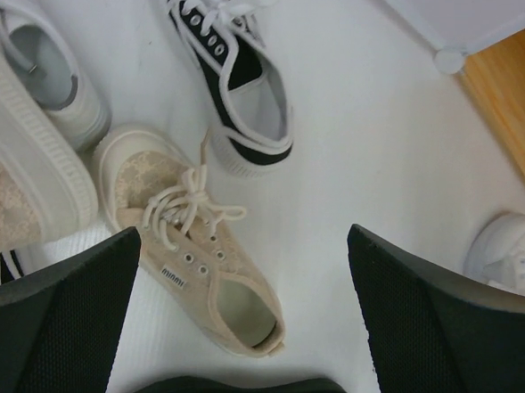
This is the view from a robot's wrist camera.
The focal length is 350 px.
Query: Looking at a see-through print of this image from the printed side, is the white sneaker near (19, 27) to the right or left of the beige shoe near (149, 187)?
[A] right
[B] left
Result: [B]
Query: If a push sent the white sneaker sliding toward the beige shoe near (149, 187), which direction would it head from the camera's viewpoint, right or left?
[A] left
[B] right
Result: [B]
